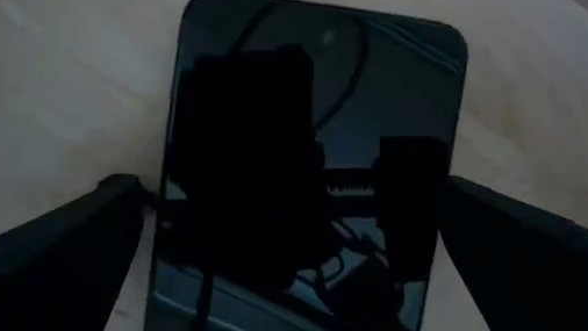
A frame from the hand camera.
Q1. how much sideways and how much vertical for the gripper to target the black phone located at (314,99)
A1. Right by 0.6cm, up by 2.7cm

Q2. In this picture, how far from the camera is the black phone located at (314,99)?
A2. 9.9cm

